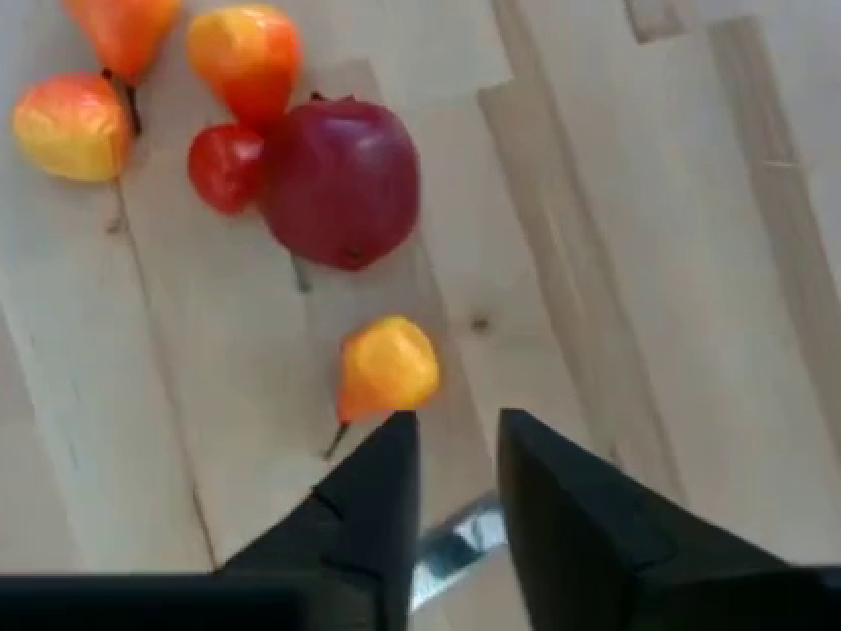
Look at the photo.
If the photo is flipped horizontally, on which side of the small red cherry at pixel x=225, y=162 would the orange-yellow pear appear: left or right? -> left
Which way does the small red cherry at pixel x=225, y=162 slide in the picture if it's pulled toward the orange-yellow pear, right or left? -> right
